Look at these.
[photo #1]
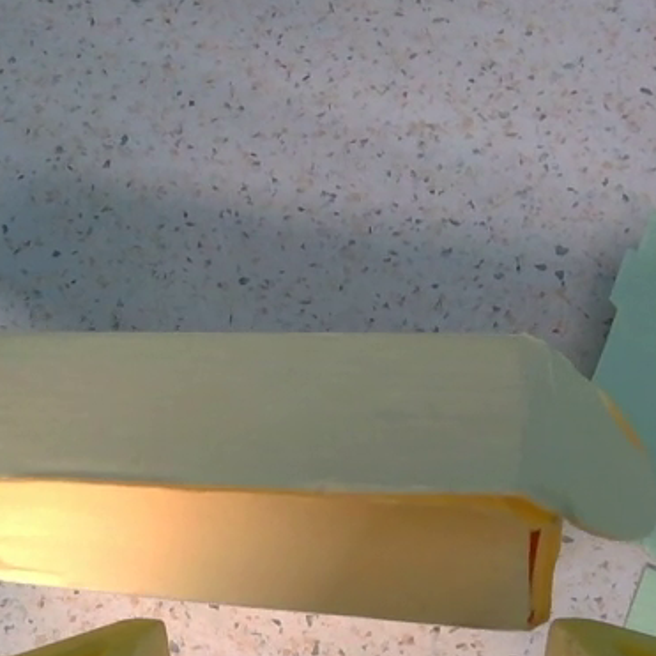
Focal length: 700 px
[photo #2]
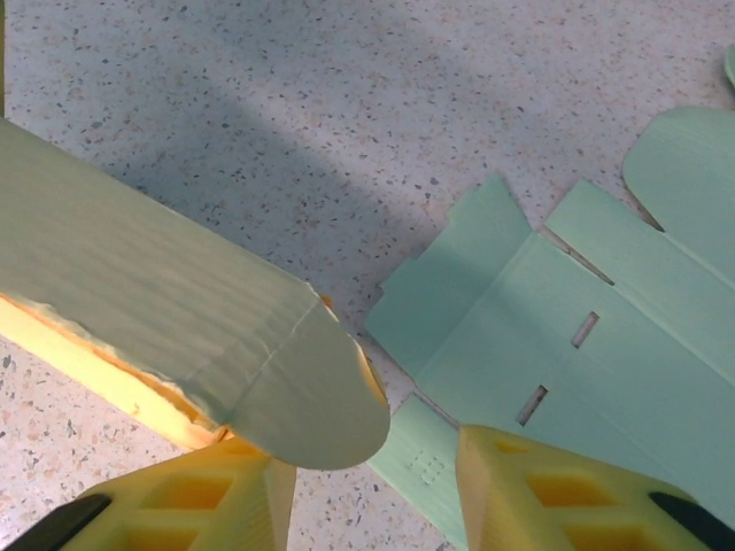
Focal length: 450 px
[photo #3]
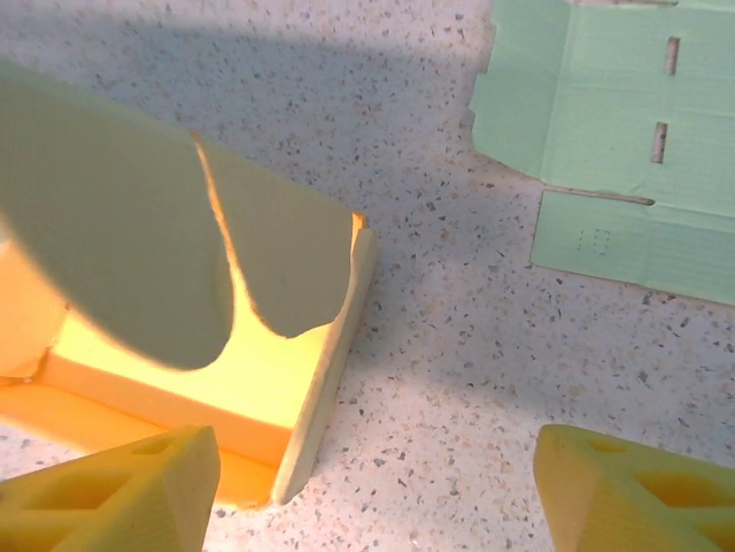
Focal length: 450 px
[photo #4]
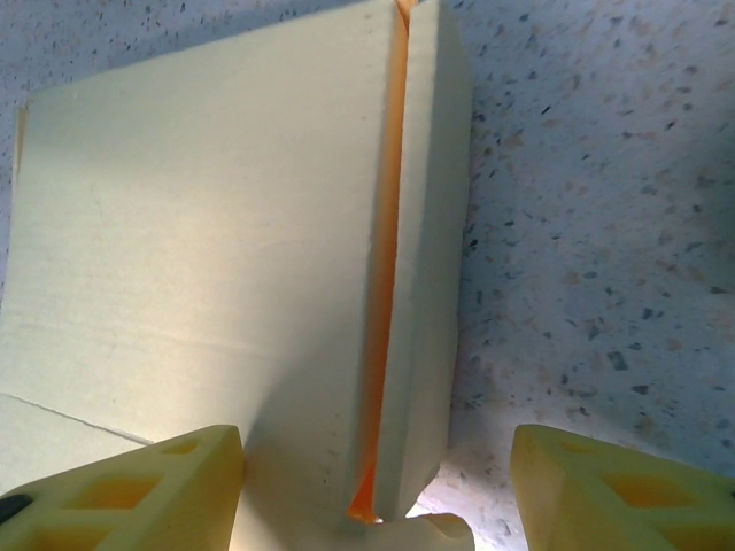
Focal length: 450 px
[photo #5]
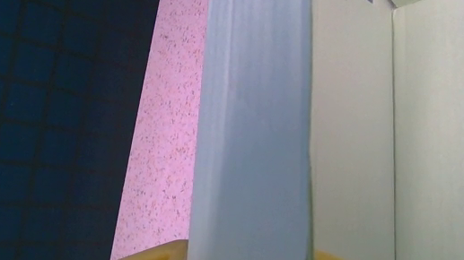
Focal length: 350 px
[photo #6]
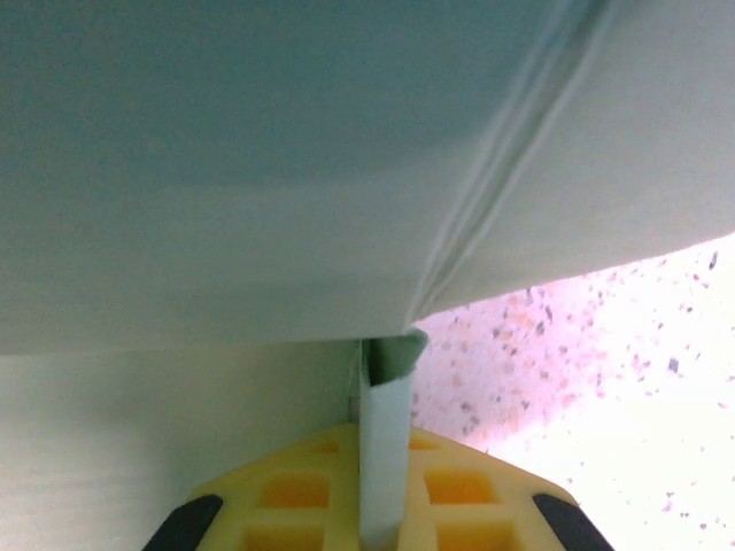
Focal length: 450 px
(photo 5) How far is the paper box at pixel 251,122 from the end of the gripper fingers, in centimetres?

4.3

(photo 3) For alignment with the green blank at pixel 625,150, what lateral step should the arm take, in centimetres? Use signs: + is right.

11.2

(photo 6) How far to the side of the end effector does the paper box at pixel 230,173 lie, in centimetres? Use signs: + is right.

-2.5

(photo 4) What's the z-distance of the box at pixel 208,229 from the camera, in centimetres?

10.8

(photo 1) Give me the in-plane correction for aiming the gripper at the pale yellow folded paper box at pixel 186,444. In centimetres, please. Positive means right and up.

(-2.6, 1.9)

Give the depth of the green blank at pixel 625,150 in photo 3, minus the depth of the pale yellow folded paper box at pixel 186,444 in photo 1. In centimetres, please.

9.2

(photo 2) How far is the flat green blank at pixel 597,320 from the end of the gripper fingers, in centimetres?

16.0

